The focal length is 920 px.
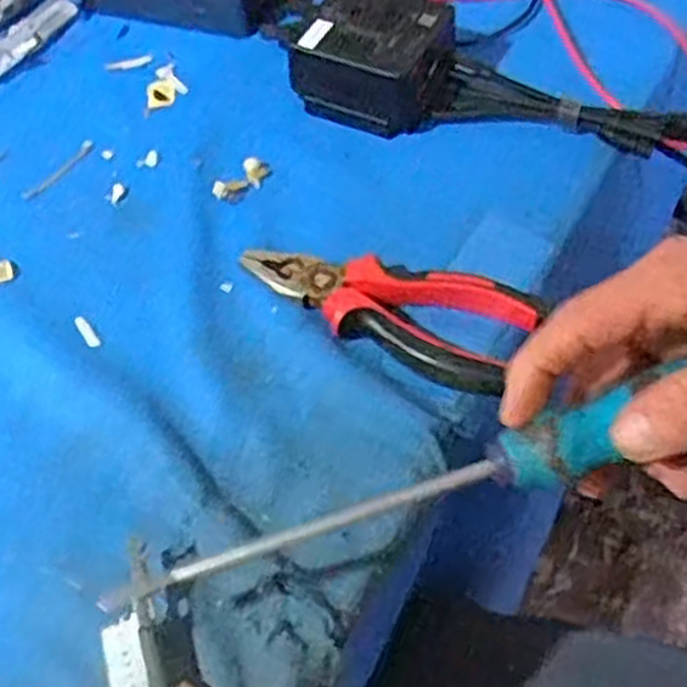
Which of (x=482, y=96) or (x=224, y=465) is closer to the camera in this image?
(x=224, y=465)

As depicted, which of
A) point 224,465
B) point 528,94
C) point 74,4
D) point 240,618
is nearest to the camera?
point 240,618

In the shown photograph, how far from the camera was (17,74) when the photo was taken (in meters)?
0.595

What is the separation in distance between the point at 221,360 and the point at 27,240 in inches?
5.62

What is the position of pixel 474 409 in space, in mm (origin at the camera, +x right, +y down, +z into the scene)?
(60, 29, 420)

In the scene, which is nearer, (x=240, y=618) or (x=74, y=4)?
(x=240, y=618)

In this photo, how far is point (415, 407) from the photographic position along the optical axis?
419mm

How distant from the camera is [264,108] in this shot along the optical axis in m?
0.543

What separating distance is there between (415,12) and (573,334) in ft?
0.922

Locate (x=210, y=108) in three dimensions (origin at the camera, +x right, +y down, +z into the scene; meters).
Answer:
(-0.081, -0.144, 0.554)

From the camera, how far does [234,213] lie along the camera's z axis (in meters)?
0.512

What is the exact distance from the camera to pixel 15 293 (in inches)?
19.02

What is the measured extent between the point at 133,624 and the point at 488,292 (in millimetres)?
214

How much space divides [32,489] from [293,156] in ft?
0.773

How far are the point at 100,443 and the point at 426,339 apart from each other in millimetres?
156

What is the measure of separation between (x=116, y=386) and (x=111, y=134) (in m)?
0.185

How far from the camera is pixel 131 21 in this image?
60.8 cm

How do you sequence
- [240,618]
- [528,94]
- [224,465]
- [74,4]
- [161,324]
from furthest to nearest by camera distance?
[74,4]
[528,94]
[161,324]
[224,465]
[240,618]

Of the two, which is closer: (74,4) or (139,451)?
(139,451)

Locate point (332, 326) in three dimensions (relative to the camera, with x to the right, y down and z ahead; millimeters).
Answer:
(-5, -9, 446)

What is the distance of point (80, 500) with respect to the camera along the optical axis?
0.408 metres

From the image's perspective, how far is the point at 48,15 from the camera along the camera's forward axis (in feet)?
1.961

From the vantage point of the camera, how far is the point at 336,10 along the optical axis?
1.714ft
